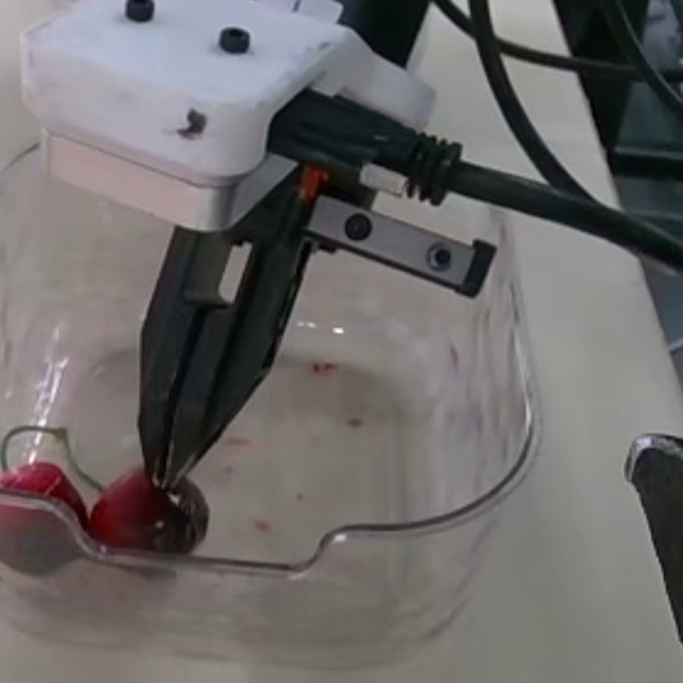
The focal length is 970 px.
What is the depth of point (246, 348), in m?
0.241
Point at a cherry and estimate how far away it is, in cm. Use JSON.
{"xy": [135, 517], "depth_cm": 26.5}
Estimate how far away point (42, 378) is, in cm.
32.0
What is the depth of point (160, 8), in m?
0.180
